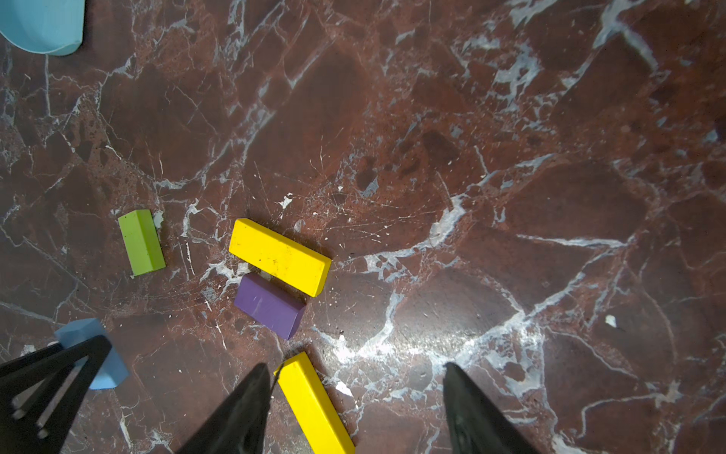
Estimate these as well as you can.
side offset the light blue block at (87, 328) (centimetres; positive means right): -22.8
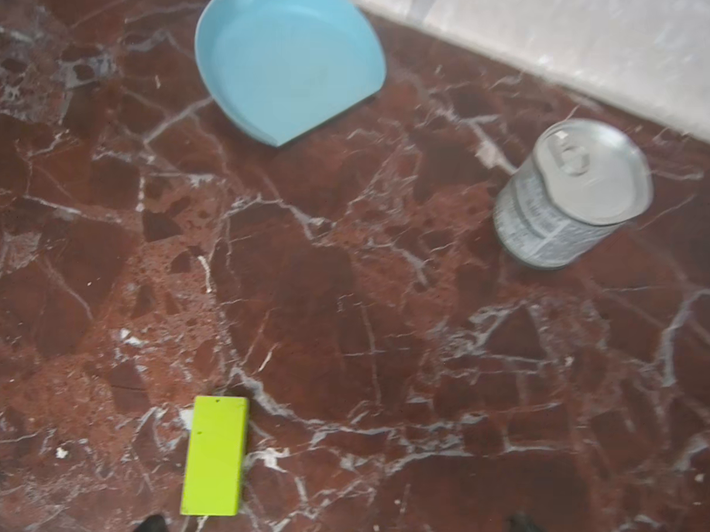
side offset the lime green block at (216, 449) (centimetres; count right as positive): -6.9
